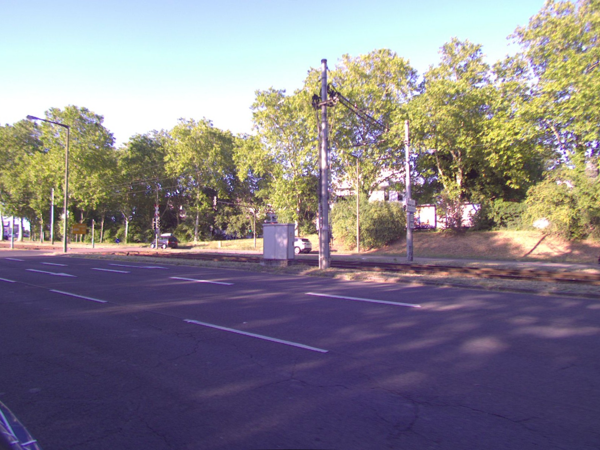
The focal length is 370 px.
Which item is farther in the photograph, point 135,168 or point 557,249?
point 135,168

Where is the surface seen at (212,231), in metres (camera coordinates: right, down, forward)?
(-15.44, 1.06, 66.05)

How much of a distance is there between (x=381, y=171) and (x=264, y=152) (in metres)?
14.6

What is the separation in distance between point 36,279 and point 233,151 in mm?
49100

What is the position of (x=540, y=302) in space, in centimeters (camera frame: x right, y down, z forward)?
(556, 174, 874)

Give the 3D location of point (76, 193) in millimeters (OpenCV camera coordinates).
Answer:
(-30599, -4165, 50759)

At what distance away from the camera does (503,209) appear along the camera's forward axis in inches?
1543

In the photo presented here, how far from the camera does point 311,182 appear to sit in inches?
2071

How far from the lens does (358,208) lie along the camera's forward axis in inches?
1531

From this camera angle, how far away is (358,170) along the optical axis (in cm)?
4006

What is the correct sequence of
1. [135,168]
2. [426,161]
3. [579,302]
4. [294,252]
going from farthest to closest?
[135,168]
[426,161]
[294,252]
[579,302]

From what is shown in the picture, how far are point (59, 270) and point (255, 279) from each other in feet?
34.1

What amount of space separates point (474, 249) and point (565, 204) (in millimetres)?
7957

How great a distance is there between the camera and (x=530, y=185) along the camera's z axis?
3868 cm

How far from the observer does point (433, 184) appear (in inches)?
1921

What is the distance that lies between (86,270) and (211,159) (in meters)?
39.4

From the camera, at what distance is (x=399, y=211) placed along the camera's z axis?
131 ft

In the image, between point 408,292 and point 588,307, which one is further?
point 408,292

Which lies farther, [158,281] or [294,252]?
[294,252]

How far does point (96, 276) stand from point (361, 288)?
10.3m

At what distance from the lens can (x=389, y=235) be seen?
39045 mm

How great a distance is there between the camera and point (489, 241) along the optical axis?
3531 cm

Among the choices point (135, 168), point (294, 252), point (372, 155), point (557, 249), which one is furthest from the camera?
point (135, 168)
